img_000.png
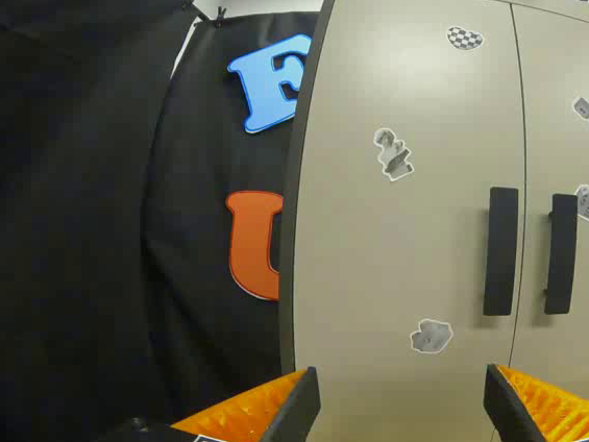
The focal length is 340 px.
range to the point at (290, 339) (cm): 35.6
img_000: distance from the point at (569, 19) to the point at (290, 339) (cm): 61.9
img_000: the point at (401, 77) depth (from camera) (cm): 33.6
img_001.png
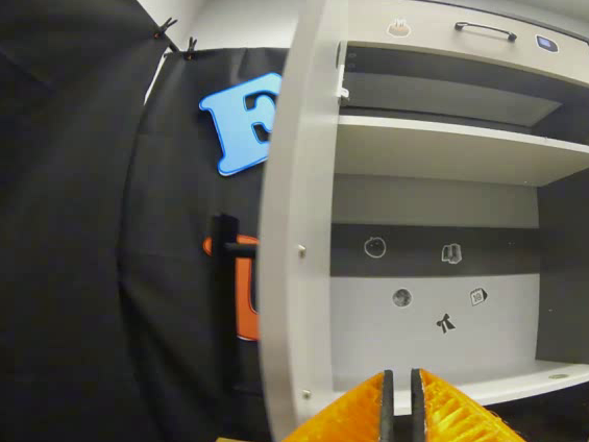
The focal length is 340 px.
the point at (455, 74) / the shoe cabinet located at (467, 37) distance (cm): 7.4
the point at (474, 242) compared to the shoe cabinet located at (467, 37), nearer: shoe cabinet located at (467, 37)
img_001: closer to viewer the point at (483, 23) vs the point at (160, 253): point at (483, 23)
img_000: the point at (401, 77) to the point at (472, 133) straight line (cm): 11.1
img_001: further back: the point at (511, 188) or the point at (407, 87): point at (511, 188)
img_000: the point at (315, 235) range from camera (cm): 35.3
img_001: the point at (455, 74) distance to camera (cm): 42.2
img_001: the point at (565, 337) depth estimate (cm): 42.7
